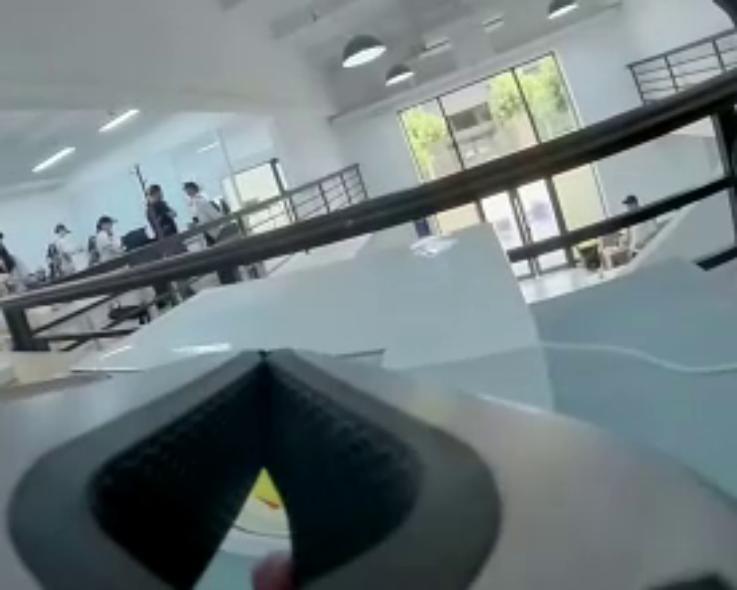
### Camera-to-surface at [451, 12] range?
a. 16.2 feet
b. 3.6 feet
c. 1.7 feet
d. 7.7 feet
a

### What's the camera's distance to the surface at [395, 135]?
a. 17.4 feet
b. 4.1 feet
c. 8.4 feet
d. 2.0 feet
a

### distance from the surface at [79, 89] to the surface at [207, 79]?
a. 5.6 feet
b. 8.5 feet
a

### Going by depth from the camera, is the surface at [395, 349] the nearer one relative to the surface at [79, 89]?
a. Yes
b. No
a

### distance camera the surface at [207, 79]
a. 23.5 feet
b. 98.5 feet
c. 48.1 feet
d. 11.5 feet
d

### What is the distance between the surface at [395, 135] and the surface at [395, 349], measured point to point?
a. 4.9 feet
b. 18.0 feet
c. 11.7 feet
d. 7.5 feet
b

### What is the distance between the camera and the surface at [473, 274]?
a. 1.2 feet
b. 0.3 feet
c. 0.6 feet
a

